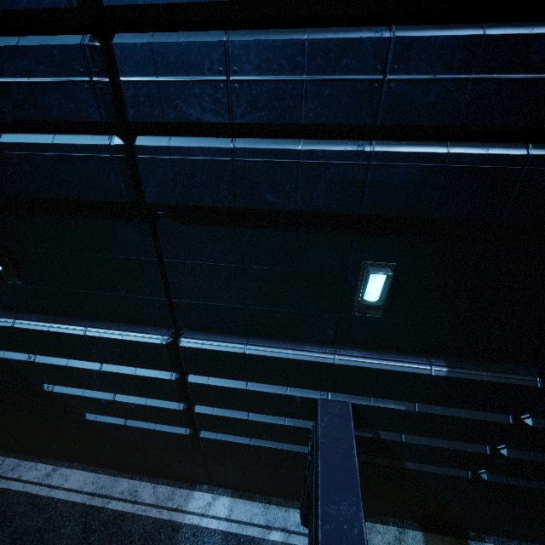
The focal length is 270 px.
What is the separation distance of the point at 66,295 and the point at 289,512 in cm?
779

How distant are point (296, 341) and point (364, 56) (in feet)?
12.8

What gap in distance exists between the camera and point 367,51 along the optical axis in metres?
2.47

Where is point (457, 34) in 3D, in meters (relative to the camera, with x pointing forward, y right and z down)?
(2.33, 1.58, -2.04)

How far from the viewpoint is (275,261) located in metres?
3.91

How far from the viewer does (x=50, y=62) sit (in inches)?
113

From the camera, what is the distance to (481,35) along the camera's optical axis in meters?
2.31

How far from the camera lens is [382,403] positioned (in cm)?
483

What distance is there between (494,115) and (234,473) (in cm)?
889

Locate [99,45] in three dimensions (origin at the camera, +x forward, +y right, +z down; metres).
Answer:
(2.80, -1.78, -2.33)

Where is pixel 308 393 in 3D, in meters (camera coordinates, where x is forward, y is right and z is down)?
(4.98, 0.66, 2.22)

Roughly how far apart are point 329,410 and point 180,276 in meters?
3.39

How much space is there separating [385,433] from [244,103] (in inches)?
236

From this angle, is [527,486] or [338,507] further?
[527,486]

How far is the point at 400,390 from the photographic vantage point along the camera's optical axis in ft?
14.9

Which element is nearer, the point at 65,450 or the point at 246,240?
the point at 246,240

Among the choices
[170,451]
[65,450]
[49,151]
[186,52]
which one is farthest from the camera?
[65,450]

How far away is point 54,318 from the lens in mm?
5219

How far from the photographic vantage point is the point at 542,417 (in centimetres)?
457

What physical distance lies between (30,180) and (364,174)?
4237 millimetres

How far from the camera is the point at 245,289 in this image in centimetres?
423

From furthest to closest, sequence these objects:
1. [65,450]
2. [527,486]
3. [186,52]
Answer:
[65,450], [527,486], [186,52]

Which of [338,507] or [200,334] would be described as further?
[200,334]
